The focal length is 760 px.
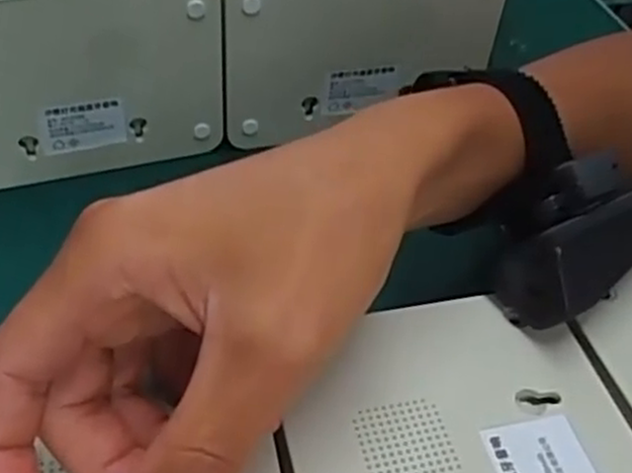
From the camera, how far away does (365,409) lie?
0.237 meters

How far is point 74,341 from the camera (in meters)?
0.187

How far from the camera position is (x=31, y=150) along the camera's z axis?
0.359m

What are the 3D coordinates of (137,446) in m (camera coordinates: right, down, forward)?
(-0.049, 0.058, 0.208)

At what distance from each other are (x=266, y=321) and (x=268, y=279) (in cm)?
1.0

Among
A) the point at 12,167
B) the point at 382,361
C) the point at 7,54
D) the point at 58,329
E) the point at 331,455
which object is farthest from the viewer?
the point at 12,167

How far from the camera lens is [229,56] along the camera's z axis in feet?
1.175

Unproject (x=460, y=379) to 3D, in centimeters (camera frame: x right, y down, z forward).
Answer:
(4.6, 4.6, 24.8)

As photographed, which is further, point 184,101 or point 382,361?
point 184,101

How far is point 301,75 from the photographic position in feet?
1.237

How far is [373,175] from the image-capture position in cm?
20.6

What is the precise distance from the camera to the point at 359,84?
390 mm

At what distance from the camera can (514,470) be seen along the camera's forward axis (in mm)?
227

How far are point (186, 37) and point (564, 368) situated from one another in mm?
213

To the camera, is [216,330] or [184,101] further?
[184,101]

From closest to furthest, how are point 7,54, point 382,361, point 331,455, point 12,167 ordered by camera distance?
point 331,455 < point 382,361 < point 7,54 < point 12,167

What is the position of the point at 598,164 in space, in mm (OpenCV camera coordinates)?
(95, -24, 260)

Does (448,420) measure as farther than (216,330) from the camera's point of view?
Yes

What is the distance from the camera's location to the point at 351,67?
1.250ft

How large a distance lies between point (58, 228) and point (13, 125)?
0.192 ft

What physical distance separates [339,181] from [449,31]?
8.13 inches

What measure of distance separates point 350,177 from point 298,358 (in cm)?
5.1
